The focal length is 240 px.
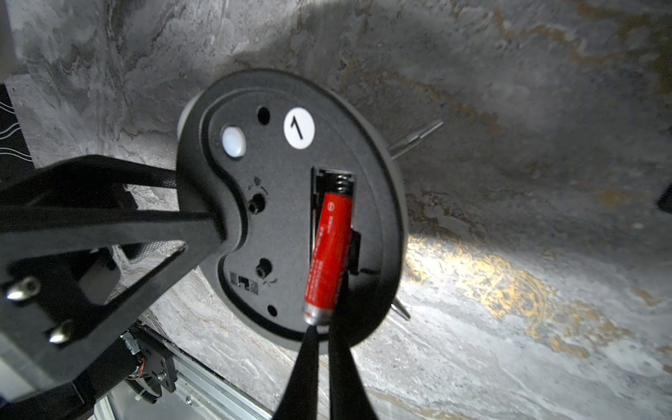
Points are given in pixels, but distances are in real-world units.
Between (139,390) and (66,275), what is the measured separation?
0.43 m

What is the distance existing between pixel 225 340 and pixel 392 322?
0.19 metres

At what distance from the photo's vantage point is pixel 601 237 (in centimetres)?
9.3

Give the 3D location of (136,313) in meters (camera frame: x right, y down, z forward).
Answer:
(-0.085, 0.045, 0.106)

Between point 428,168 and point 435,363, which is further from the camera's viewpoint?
point 435,363

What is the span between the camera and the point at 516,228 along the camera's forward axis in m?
0.10

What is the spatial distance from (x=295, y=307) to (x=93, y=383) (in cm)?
41.2

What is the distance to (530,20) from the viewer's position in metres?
0.09

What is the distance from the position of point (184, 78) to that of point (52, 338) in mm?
164

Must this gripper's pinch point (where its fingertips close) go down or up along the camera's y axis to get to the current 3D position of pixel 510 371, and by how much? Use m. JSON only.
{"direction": "down", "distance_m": 0.030}

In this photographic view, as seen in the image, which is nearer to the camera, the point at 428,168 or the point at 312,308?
the point at 312,308

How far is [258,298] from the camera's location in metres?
0.12

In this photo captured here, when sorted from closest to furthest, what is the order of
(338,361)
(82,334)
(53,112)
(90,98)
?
(338,361)
(82,334)
(90,98)
(53,112)

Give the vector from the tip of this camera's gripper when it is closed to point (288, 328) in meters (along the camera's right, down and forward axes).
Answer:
(-0.019, 0.007, 0.022)

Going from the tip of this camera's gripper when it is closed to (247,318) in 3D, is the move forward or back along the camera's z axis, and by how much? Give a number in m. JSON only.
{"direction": "forward", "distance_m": 0.031}

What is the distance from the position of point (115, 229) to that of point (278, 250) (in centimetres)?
6.3

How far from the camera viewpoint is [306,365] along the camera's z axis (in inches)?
2.81

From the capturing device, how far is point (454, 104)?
0.10m

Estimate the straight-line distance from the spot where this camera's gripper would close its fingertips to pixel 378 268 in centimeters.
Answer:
3.5

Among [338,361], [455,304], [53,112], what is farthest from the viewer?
[53,112]

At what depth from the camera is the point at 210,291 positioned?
0.787 feet

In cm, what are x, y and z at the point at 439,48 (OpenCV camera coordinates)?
(4.9, -6.4, 10.1)

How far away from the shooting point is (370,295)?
9.2 cm

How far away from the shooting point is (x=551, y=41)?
86 mm

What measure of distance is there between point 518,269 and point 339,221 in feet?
0.29

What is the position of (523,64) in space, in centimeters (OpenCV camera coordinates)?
(7.7, -5.1, 9.1)
